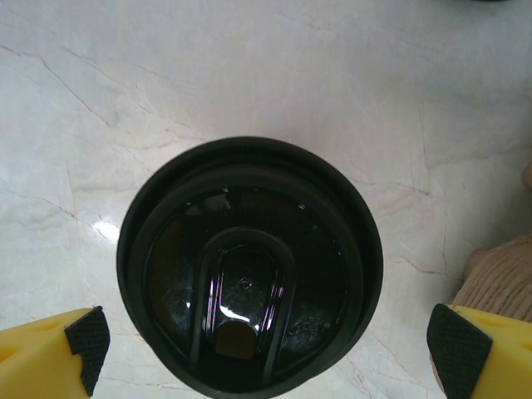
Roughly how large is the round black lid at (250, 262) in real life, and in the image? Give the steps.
Actual span ≈ 8.0 cm
Edge pixels: (138, 328), (361, 199)
Apparent span = √((361 - 138)² + (328 - 199)²) = 258 px
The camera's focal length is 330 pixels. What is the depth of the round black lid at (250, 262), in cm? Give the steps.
Depth = focal length × actual span / apparent span = 330 × 8.0 / 258 = 10.2 cm
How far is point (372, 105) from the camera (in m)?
0.202
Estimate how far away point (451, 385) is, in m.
0.082
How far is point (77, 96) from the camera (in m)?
0.208
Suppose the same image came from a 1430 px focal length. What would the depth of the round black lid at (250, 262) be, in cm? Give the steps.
Depth = focal length × actual span / apparent span = 1430 × 8.0 / 258 = 44.3 cm
